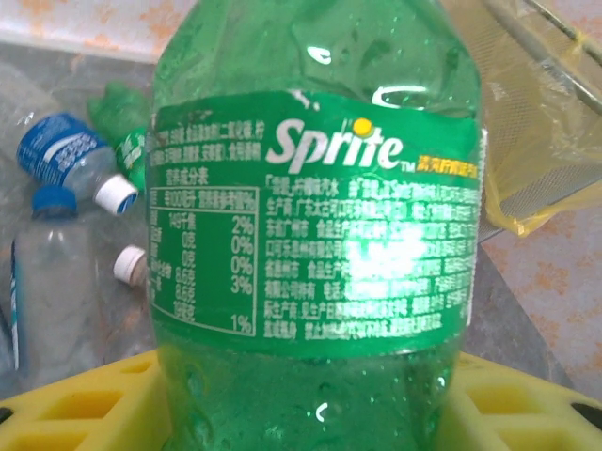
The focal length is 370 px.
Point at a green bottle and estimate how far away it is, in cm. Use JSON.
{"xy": [314, 173], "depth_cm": 5.4}
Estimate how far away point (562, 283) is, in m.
0.60
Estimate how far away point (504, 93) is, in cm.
30.2
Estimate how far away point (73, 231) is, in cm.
28.1
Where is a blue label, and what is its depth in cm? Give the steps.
Location: (59, 140)
Endpoints: (27, 172), (85, 124)
Apparent size = √((85 − 27)² + (172 − 124)²) = 75 px
True size ≈ 6.1 cm
Depth = focal length × true size ÷ apparent size = 370 × 6.1 ÷ 75 = 30.1 cm
